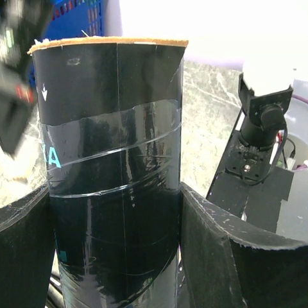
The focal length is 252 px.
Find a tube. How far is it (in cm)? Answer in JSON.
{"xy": [113, 128], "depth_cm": 9.0}
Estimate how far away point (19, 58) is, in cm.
29.7
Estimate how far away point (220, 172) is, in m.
0.471
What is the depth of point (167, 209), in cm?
11.0
